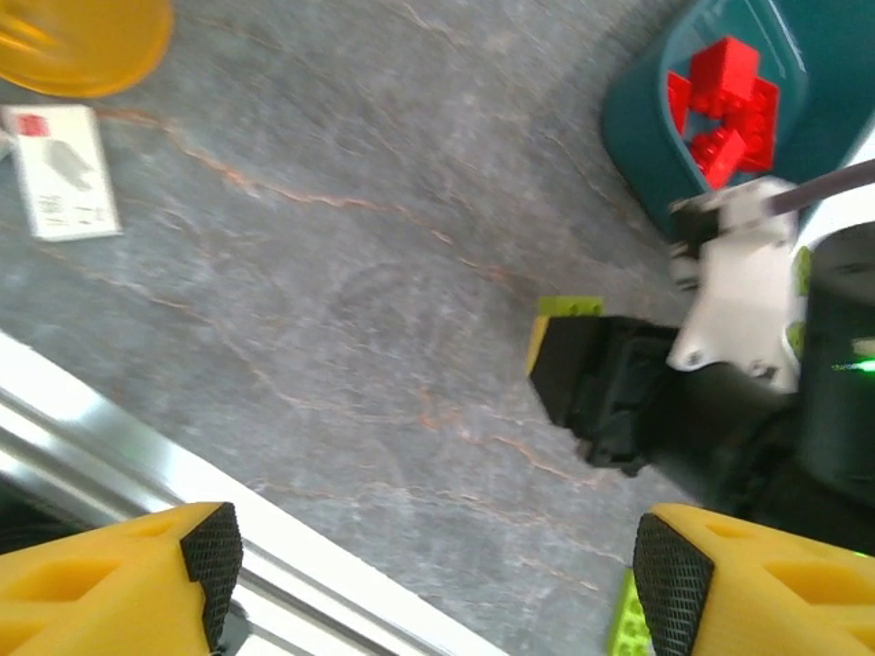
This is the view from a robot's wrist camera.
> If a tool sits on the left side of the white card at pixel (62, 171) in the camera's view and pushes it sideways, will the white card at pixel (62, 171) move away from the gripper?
no
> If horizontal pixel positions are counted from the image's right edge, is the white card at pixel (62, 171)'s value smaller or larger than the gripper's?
larger
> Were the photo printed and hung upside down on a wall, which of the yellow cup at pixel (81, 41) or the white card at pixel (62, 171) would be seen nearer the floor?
the yellow cup
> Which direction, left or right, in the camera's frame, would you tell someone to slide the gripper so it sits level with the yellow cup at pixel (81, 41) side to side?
left
